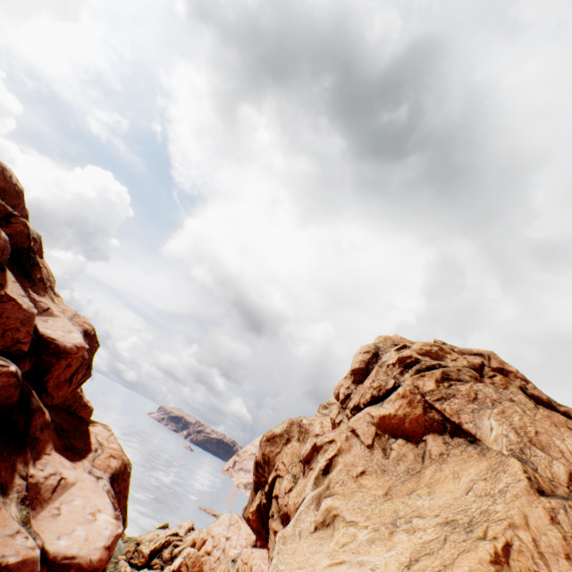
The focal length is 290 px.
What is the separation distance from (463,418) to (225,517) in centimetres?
4317

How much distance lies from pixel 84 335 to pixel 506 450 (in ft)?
127

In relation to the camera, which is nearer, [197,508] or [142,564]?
[142,564]

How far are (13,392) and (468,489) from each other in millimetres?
27366

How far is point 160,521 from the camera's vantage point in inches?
2347

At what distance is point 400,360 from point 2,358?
28.5 meters

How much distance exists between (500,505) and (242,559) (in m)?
28.5

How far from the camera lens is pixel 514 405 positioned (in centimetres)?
2086

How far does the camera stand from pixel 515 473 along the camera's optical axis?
1552cm

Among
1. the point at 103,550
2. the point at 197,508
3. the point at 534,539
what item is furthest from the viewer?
the point at 197,508

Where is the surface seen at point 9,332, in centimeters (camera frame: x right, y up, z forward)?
(-1960, -326, 2027)

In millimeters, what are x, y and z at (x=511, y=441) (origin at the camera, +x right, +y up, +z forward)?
(14215, -9768, 18016)

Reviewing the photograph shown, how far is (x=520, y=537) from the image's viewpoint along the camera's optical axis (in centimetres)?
1271

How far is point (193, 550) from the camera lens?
38.7 m

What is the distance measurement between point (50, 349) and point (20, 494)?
37.8 feet

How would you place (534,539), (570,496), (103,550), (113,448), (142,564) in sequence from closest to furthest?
(534,539) → (570,496) → (103,550) → (113,448) → (142,564)

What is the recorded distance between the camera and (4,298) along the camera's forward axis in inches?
793

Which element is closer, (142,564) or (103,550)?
(103,550)

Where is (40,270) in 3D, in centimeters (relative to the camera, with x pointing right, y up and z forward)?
(-2489, 159, 2902)

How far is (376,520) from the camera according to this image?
1477 centimetres

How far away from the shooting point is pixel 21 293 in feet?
72.1

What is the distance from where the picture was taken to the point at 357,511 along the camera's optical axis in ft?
50.8
